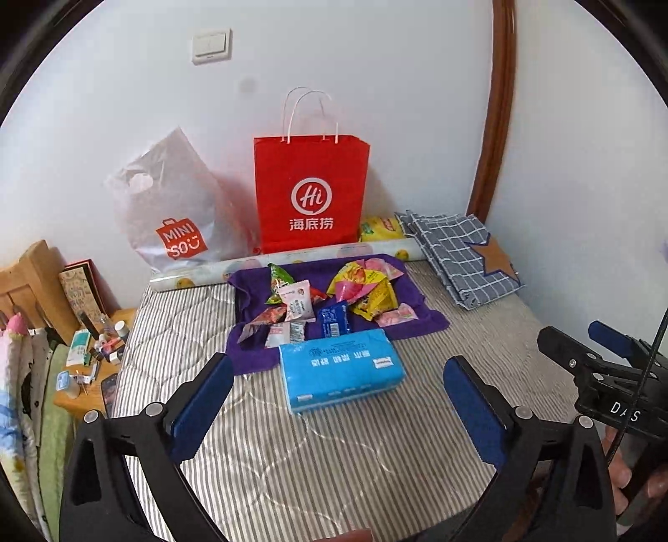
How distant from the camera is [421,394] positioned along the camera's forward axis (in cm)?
35.2

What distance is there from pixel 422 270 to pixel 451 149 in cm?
40.0

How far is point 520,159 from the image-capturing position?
1.835 ft

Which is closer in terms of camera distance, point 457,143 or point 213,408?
point 213,408

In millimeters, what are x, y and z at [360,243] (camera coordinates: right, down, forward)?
(50, -93, 585)

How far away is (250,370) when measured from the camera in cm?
35.6

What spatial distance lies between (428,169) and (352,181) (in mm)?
317

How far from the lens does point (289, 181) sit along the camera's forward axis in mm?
478

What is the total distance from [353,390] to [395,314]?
0.564 ft

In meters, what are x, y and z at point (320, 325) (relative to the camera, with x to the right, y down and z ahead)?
(-0.033, 0.072, 0.445)

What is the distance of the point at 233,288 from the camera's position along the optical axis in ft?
1.662

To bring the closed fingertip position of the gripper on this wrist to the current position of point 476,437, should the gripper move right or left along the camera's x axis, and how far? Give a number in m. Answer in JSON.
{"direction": "right", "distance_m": 0.051}

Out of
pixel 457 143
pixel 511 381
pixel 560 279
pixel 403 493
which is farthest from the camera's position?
pixel 457 143

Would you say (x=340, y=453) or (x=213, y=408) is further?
(x=340, y=453)

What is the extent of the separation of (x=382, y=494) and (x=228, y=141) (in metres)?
0.710

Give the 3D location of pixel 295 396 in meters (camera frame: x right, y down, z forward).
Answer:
(-0.052, 0.135, 0.285)

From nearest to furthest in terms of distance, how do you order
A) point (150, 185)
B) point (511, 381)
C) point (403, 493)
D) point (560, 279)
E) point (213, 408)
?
point (213, 408), point (403, 493), point (150, 185), point (511, 381), point (560, 279)

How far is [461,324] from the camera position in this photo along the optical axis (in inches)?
18.58

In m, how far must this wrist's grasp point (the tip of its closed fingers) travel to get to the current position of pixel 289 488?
0.243

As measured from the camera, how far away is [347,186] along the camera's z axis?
511 millimetres

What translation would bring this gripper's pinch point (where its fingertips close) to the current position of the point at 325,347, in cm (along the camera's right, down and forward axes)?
(-1.9, 5.0, 21.0)

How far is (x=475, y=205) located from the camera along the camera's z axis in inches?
30.01

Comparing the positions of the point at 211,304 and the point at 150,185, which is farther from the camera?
the point at 211,304

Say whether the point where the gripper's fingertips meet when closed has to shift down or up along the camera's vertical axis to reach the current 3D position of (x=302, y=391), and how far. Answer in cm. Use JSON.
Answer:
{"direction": "down", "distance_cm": 9.5}

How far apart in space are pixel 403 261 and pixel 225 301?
414mm

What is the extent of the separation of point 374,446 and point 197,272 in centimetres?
45.3

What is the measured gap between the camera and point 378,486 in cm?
24.3
